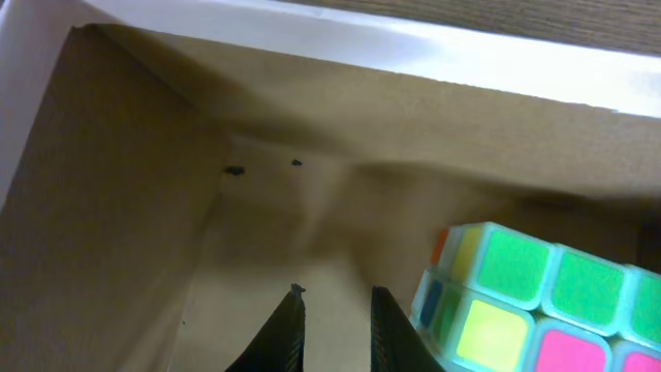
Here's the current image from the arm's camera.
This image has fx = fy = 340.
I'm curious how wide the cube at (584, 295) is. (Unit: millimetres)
19 mm
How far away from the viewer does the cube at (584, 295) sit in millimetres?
85 mm
